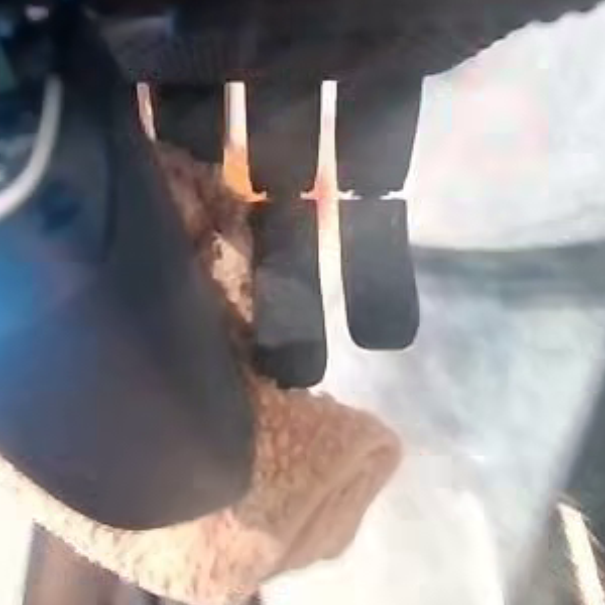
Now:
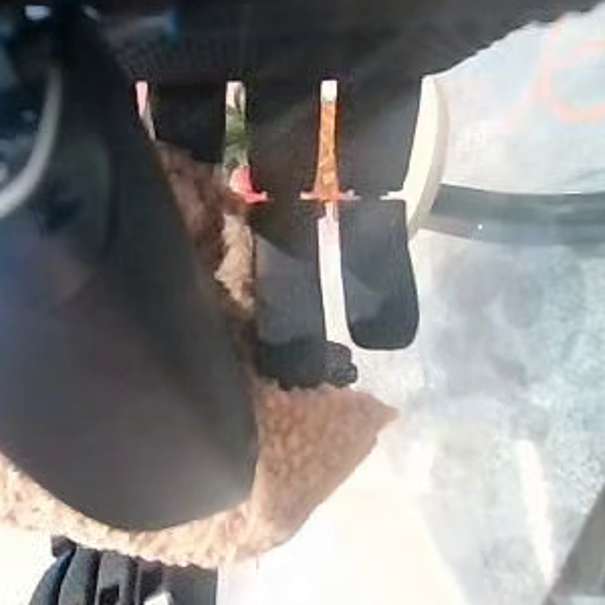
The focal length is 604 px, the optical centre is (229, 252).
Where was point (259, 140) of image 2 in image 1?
moved
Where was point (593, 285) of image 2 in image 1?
[522, 340]
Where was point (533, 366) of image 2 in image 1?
[471, 421]
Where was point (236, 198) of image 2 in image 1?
moved
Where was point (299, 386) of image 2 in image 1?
moved
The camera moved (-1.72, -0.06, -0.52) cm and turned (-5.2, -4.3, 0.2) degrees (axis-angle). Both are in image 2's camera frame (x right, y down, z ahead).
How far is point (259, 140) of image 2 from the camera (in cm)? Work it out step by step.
In image 1: it moved, so can't triangulate
Depth by eye ~ 10.4 cm
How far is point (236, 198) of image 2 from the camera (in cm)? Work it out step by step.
In image 1: it moved, so can't triangulate
Depth by eye ~ 10.9 cm
